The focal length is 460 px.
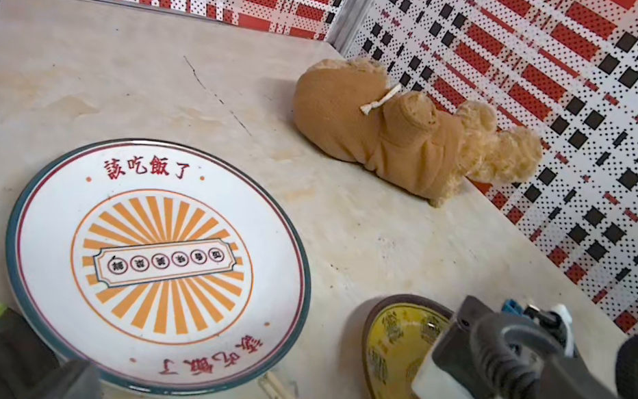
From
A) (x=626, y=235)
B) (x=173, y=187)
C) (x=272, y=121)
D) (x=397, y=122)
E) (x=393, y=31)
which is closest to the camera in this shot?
(x=173, y=187)

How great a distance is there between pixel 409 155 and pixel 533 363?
12.45 inches

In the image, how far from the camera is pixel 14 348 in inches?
9.52

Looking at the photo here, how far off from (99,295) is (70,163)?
3.69 inches

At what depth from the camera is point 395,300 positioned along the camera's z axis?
40.5cm

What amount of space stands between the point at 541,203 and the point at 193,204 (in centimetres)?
56.1

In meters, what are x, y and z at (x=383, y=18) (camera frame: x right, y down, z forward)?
(0.126, -0.330, 0.852)

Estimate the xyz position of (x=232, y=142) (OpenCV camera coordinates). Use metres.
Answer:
(-0.089, -0.057, 0.475)

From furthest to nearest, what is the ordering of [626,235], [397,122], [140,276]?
[626,235], [397,122], [140,276]

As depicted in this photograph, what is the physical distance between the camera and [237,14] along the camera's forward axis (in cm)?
74.3

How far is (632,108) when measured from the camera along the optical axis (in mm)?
621

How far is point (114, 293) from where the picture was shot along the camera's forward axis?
0.295m

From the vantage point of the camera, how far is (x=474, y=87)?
2.495ft

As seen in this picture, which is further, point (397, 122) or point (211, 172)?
point (397, 122)

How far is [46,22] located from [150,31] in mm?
120

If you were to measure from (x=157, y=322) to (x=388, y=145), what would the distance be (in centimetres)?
30.8

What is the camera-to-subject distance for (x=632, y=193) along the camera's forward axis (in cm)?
64.1

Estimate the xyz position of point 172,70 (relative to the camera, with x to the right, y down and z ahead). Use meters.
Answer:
(-0.168, -0.139, 0.512)

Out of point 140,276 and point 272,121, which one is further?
point 272,121

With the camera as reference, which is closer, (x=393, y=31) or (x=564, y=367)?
(x=564, y=367)

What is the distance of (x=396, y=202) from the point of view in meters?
0.549

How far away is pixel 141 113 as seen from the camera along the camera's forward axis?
43.4 centimetres

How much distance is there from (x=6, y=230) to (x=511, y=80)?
692 millimetres
